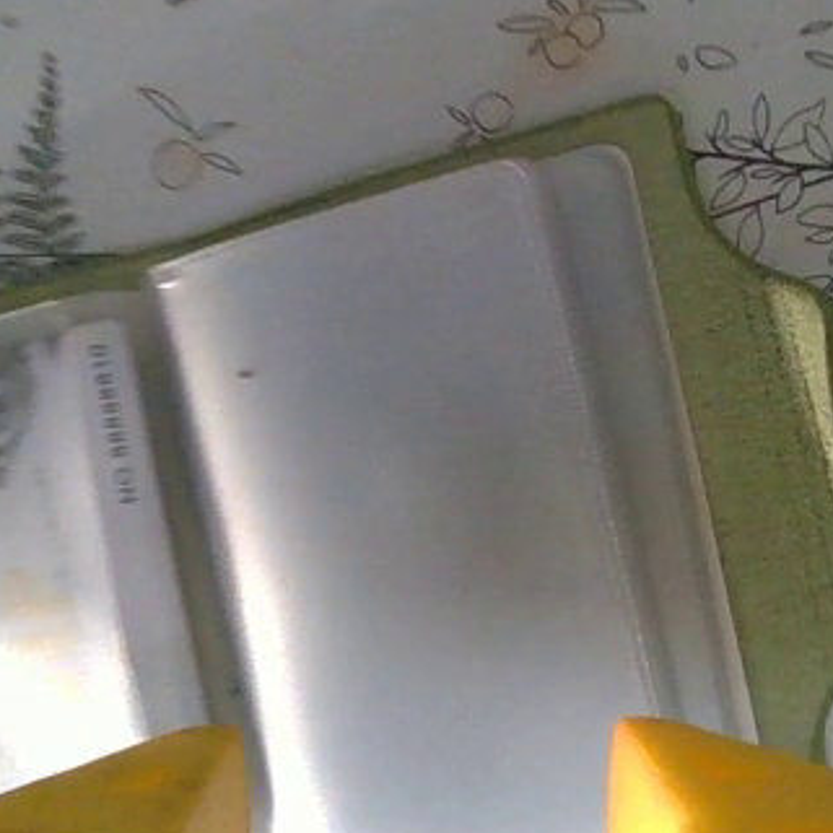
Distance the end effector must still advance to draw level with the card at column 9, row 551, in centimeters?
Around 7.0 centimeters forward.

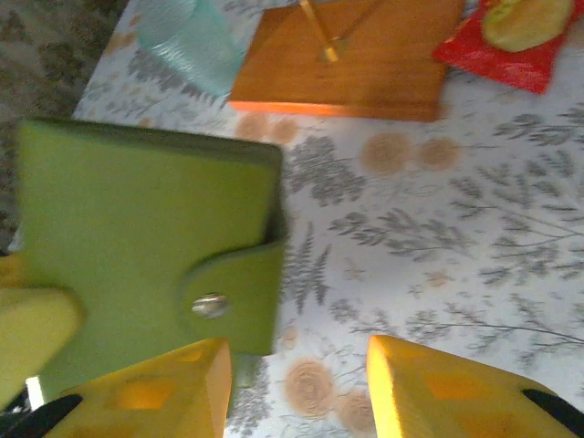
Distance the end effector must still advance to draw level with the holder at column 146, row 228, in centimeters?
Around 3.0 centimeters forward.

